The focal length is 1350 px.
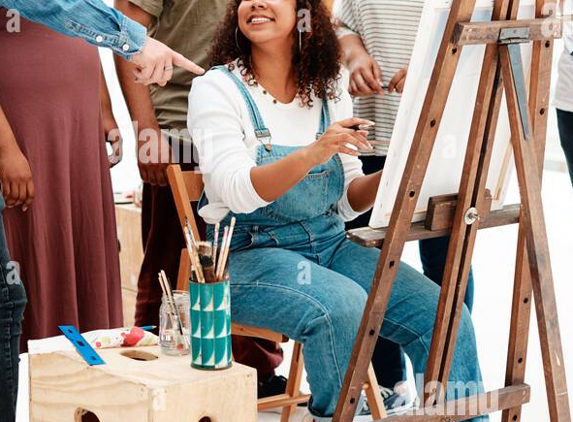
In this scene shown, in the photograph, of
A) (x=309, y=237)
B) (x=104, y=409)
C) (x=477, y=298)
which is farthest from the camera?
(x=477, y=298)

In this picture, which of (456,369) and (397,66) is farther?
(397,66)

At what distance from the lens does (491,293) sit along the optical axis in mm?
5236

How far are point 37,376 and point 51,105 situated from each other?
2.34 feet

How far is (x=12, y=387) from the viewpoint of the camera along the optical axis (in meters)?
2.72

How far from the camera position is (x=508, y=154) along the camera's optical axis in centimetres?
272

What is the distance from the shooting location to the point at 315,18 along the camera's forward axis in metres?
3.03

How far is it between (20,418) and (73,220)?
2.58 feet

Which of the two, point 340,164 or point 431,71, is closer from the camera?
point 431,71

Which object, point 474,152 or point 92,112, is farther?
point 92,112

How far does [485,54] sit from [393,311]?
0.62 meters

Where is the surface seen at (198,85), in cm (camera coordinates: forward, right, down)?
(294, -19, -27)

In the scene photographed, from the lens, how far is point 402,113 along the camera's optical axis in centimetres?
248

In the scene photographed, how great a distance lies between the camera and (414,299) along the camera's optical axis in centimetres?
285

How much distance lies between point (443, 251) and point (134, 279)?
3.06 ft

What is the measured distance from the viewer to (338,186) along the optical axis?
306cm

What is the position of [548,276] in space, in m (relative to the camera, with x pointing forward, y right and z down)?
(2.56, 0.48, 0.12)

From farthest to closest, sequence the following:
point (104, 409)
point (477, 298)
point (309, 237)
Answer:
1. point (477, 298)
2. point (309, 237)
3. point (104, 409)

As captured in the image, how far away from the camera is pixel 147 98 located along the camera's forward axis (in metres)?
3.33

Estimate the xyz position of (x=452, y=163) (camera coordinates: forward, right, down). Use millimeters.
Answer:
(2560, 307, -89)

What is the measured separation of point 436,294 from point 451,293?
29 cm

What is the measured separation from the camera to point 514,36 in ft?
8.14

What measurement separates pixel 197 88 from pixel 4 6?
21.3 inches
